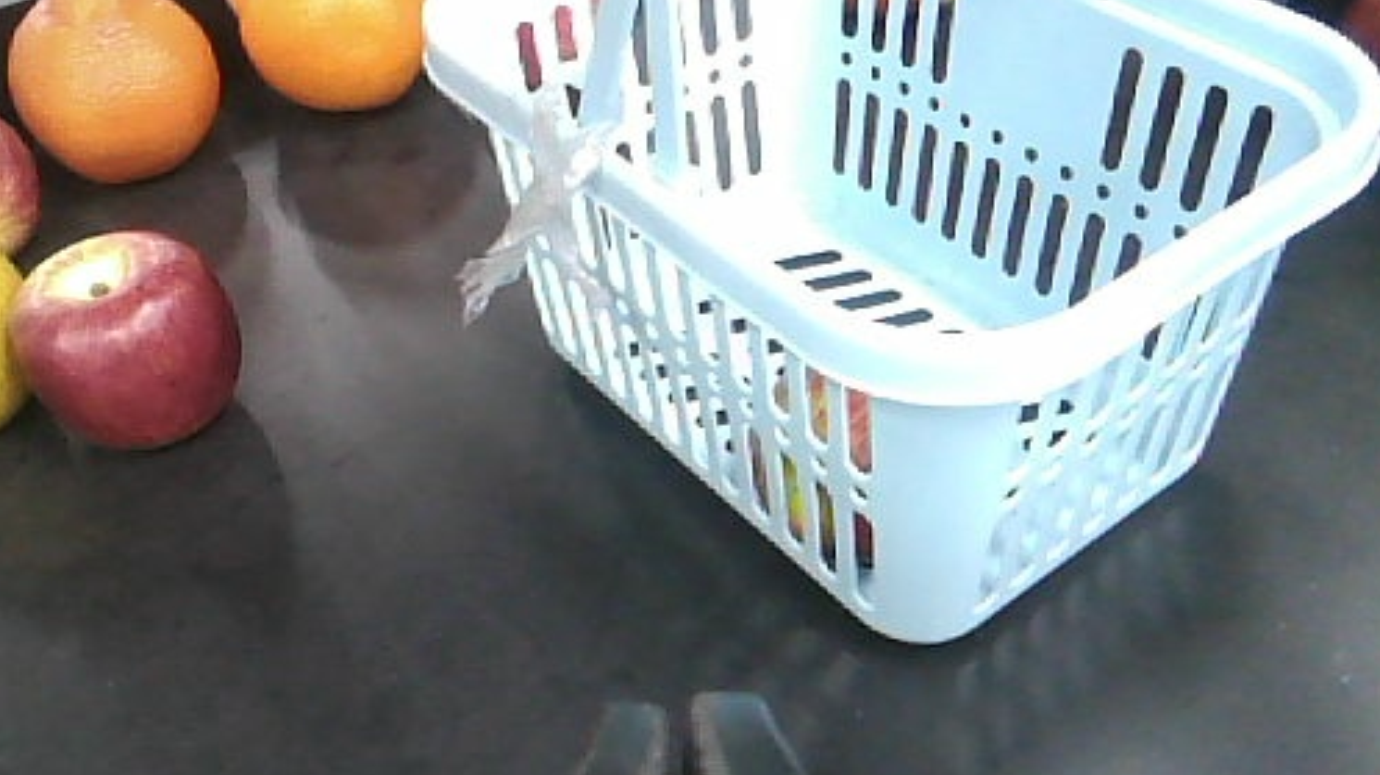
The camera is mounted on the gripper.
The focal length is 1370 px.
How wide do my fingers need to spread to hold the red apple @ (126, 326) (inches)? Leave out the unit. 3.0
Tell me the distance from the viewpoint to the red apple @ (126, 326). Use inches. Leave out the unit. 19.6
Estimate the camera's range to the basket. Use inches. Leave out the unit. 22.1
